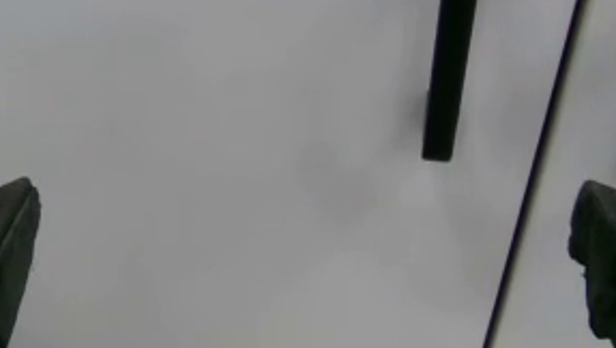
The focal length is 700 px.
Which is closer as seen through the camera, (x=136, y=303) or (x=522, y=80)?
(x=522, y=80)

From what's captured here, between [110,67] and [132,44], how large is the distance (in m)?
0.01

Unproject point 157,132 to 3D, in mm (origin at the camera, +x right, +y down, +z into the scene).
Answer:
(-64, -17, 298)

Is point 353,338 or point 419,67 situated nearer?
point 419,67

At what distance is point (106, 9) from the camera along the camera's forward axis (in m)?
0.27

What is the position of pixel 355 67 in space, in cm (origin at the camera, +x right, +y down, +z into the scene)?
(1.7, -4.0, 27.1)

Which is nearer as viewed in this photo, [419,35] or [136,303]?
[419,35]

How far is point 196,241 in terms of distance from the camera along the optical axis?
328 millimetres

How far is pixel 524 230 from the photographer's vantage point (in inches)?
11.94

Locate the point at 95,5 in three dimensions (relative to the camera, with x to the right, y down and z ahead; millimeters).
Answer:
(-82, -65, 270)

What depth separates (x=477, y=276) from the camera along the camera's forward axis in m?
0.32

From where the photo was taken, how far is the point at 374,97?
277 millimetres

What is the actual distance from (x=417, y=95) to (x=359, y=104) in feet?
0.07

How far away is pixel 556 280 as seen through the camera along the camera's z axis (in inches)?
12.31

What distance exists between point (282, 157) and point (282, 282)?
70 mm

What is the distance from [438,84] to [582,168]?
73 mm

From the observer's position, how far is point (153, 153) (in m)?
0.30

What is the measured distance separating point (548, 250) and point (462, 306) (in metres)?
0.05

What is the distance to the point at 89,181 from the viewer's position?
0.32 m

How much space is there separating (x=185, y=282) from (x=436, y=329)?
124 mm

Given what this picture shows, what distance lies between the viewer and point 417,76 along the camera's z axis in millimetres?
270
